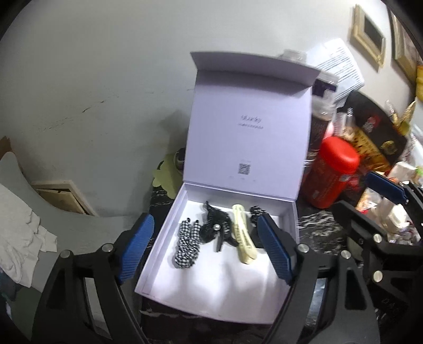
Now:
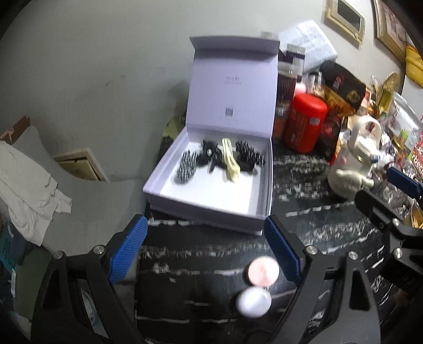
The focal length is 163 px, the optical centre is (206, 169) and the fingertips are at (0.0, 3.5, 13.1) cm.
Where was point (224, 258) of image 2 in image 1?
out of view
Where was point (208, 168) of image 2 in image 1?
[215, 245]
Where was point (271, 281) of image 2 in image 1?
out of view
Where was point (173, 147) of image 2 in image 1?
[170, 216]
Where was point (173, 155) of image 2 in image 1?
[170, 228]
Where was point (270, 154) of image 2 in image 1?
[292, 221]
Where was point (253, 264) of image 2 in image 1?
out of view
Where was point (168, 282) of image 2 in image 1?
out of view
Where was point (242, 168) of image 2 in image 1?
[258, 246]
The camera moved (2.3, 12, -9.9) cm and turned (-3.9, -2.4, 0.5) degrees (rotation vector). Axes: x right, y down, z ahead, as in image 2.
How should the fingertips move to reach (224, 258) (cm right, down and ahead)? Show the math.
Same point in image 1: out of view, so can't triangulate
Depth by eye ≈ 24.2 cm
Right of the camera ≈ 3.0 cm
Down from the camera ≈ 14.9 cm
From the fingertips = (right, down, depth) − fingertips = (3.0, 14.9, 24.2) − (0.0, 3.5, 13.1) = (3.0, 11.4, 11.1) cm
Would the fingertips close on that exact spot? no
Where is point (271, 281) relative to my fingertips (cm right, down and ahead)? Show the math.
Same point in image 1: out of view, so can't triangulate
Depth by eye ≈ 18.7 cm
Right of the camera ≈ 9.7 cm
Down from the camera ≈ 16.8 cm
From the fingertips = (right, down, depth) − fingertips = (9.7, 16.8, 18.7) − (0.0, 3.5, 13.1) = (9.7, 13.3, 5.6) cm
Would the fingertips close on that exact spot? no
